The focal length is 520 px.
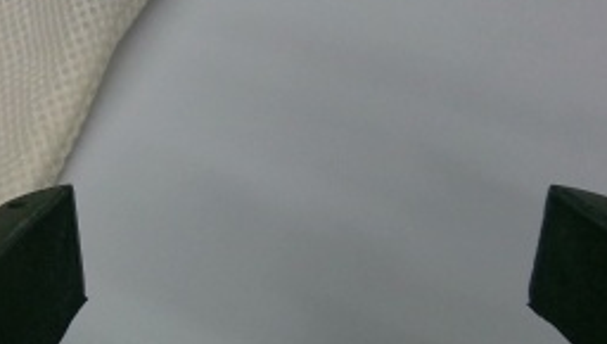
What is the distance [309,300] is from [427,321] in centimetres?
3.4

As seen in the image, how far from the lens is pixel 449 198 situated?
0.548 ft

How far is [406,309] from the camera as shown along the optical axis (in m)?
0.149

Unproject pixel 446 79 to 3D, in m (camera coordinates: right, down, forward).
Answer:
(0.051, -0.033, 0.189)

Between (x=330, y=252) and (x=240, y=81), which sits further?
(x=240, y=81)

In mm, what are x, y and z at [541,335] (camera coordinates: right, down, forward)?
(66, 46, 149)

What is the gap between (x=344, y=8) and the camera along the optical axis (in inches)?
8.00

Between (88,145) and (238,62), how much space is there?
0.198 feet

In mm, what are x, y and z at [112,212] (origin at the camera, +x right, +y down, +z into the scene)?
(-60, 13, 157)

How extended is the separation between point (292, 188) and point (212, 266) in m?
0.036

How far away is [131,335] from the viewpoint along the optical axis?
14.1 centimetres

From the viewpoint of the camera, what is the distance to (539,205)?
168 mm

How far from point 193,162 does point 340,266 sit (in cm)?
5.8

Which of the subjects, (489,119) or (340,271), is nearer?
(340,271)

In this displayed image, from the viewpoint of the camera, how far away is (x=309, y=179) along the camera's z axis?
0.167 m

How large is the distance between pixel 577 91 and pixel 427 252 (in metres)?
0.086

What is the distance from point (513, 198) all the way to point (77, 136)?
14.4cm

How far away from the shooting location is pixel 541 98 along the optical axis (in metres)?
0.188

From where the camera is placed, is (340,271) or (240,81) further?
(240,81)

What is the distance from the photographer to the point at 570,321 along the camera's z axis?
9.1 centimetres

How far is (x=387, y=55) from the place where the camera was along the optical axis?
0.193m
